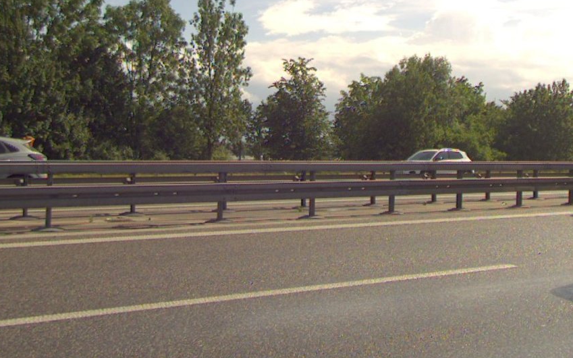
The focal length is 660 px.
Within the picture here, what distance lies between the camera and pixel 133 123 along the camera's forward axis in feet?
132

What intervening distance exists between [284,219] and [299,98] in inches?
1689

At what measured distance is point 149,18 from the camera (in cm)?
3947

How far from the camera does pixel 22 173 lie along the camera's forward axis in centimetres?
1196

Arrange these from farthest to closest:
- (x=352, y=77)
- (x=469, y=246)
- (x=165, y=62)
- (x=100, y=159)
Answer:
(x=352, y=77) > (x=165, y=62) > (x=100, y=159) > (x=469, y=246)

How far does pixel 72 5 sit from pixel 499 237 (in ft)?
97.5

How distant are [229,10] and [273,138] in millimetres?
16876

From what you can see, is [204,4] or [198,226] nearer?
[198,226]

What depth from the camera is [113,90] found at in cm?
3938

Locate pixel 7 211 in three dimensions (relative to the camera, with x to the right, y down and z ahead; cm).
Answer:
(-494, 55, 1168)

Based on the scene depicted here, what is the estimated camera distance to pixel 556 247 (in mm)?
9310

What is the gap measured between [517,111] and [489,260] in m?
52.1

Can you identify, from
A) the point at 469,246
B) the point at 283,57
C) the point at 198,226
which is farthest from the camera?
the point at 283,57

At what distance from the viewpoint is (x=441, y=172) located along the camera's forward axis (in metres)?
17.8

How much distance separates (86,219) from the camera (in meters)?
11.4

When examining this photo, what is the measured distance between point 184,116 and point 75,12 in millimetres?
8460

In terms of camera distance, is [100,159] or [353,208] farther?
[353,208]

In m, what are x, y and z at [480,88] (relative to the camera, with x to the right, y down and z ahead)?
(18.55, -8.34, 63.67)

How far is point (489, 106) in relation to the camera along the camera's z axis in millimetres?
60152

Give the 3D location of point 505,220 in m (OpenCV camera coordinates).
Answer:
(3.96, 0.71, 12.23)

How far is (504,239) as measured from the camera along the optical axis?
32.3 feet

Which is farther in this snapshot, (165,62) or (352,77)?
(352,77)

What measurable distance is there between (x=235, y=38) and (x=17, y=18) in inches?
512
